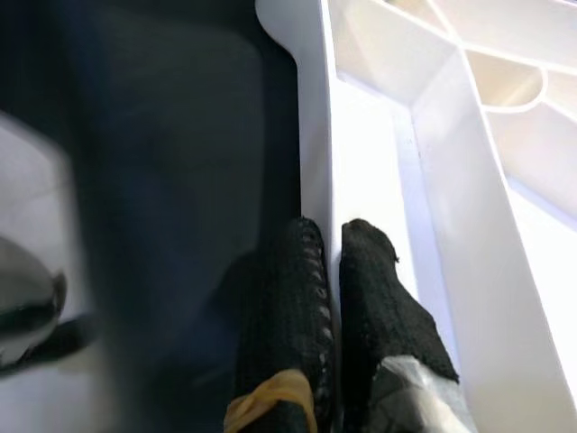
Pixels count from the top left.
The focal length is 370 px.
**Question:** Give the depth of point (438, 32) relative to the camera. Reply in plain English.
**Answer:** Approximately 0.144 m.

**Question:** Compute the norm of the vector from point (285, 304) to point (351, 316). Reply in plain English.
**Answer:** roughly 0.013 m

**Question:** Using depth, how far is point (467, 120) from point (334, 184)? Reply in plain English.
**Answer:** They're about 0.085 m apart.

